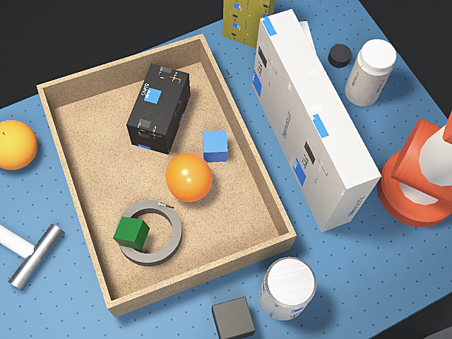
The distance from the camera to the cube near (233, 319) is 34.0 in.
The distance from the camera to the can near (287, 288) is 32.5 in.
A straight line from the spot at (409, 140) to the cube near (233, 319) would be 15.1 in long.
